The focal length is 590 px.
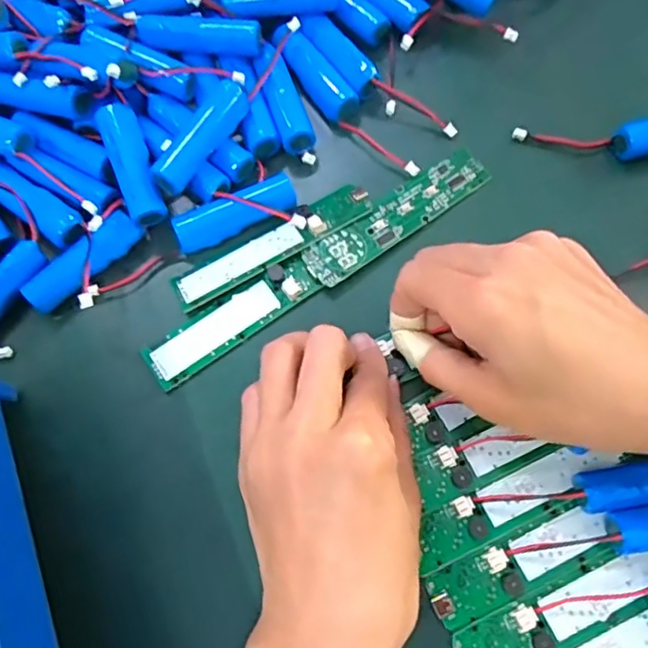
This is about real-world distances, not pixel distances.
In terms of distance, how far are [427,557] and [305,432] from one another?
0.308ft

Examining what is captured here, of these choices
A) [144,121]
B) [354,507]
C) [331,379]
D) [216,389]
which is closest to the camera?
[354,507]

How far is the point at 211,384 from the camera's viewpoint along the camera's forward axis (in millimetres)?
302

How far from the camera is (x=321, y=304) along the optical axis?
0.316 m

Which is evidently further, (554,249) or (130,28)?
(130,28)

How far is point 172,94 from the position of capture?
331 mm

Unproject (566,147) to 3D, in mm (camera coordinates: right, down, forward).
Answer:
(136, -100, 334)

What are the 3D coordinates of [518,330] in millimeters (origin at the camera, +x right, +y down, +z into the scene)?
(74, 3, 224)

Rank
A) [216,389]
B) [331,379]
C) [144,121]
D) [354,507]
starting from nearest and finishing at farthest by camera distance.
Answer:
1. [354,507]
2. [331,379]
3. [216,389]
4. [144,121]

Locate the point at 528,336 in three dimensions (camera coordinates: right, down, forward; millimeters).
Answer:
(77, 5, 224)

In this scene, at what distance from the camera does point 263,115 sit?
1.091 feet

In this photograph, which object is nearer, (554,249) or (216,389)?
(554,249)

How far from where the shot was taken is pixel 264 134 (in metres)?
0.329

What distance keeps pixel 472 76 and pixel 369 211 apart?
10.7 centimetres

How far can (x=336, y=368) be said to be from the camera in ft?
0.810

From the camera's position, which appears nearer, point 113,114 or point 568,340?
point 568,340

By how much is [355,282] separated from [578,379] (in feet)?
0.434

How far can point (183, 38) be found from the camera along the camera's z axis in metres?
0.332

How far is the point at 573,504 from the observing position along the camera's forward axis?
0.273 metres

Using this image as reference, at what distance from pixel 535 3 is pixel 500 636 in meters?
0.356

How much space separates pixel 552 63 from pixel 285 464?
28.1cm

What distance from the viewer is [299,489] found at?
0.227m

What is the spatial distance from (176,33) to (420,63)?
0.144 metres
